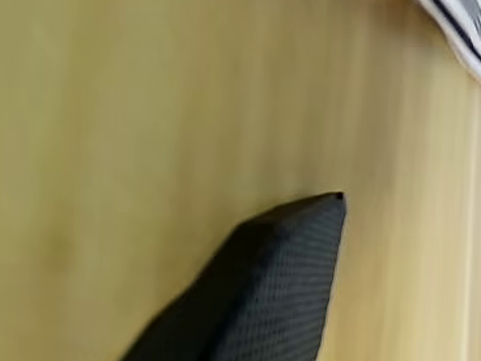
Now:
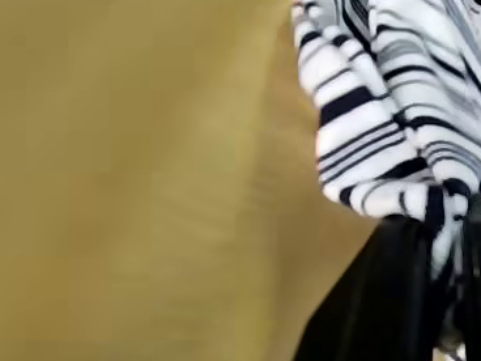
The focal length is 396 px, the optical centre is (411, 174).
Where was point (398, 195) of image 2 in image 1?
moved
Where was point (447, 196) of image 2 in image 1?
moved
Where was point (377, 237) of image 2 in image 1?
on the gripper
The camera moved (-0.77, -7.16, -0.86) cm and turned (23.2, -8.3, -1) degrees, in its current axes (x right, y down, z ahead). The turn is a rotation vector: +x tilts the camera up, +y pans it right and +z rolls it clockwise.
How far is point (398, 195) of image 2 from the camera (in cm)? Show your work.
In image 1: it moved, so can't triangulate
Estimated depth ≈ 8.9 cm
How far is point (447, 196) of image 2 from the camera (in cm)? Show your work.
In image 1: it moved, so can't triangulate
Estimated depth ≈ 8.5 cm
